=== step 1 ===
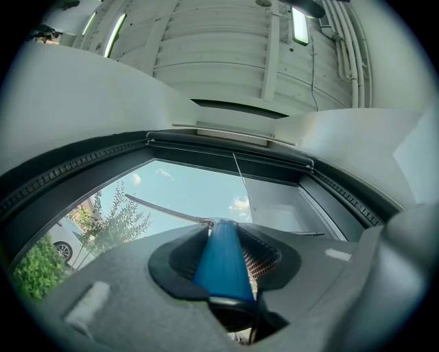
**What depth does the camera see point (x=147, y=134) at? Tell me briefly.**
Somewhere near 36.4 cm.

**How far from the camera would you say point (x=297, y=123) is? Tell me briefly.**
Maybe 53.2 cm.

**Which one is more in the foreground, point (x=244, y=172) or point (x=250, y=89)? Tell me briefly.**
Should be point (x=244, y=172).

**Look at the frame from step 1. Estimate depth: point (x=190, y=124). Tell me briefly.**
About 79.7 cm from the camera.

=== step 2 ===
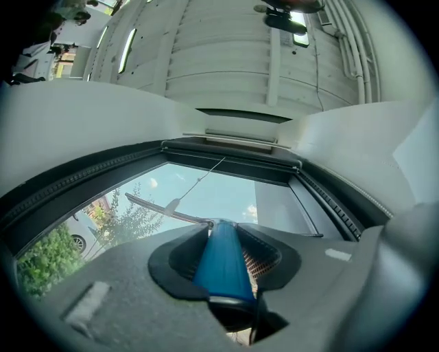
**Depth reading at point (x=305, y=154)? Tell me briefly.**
42.4 cm, roughly.

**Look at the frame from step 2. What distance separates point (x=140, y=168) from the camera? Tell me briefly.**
Maybe 37.8 cm.

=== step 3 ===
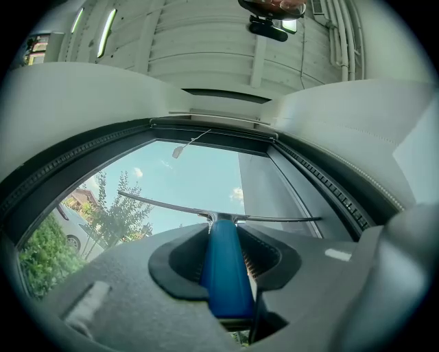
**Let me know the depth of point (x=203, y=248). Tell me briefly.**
7.8 cm from the camera.

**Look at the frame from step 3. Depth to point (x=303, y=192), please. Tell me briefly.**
Roughly 21.4 cm.

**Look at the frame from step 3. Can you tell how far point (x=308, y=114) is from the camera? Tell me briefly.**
Close to 30.0 cm.

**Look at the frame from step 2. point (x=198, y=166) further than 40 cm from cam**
Yes

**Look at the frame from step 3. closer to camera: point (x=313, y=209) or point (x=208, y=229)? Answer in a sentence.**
Point (x=208, y=229) is in front.

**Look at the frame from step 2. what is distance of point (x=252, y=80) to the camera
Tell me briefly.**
Estimated at 104.3 cm.

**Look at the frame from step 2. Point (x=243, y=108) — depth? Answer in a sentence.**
It's about 104.5 cm away.

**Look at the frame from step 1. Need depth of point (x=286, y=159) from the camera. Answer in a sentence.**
It's roughly 33.2 cm from the lens.

